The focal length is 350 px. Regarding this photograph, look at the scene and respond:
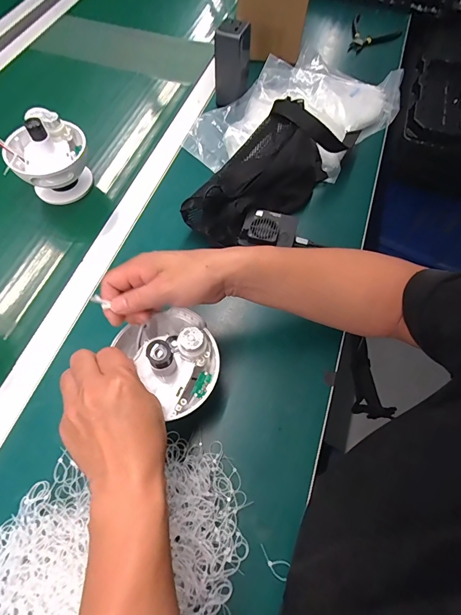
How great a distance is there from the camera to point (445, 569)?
201 millimetres

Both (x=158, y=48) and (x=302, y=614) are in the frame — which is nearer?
(x=302, y=614)

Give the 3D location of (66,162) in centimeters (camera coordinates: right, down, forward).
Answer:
(-24.2, -21.3, 51.9)

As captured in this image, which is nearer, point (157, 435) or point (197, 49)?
point (157, 435)

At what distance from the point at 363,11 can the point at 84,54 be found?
23.92 inches

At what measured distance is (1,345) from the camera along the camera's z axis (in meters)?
0.509

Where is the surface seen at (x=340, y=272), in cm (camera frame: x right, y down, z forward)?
(11.3, -3.6, 36.4)

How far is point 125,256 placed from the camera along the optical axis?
1.784ft

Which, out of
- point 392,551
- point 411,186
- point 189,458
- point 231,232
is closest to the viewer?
point 392,551

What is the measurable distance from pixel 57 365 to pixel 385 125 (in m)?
0.689

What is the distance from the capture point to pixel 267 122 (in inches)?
21.16

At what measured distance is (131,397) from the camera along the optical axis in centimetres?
28.9

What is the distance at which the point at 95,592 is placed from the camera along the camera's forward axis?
0.250m

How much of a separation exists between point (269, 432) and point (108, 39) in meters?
0.804

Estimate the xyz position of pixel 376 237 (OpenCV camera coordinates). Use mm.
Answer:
(434, -208, 1048)

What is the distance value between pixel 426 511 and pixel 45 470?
374 millimetres

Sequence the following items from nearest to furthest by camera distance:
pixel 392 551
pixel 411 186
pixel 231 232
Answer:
pixel 392 551
pixel 231 232
pixel 411 186

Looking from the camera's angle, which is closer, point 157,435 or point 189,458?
point 157,435

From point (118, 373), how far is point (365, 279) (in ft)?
0.843

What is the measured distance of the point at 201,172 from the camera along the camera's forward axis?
59.7 centimetres

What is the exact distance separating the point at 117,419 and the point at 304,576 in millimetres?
214

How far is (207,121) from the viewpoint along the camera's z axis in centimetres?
62.5

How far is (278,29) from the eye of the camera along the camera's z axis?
656 millimetres
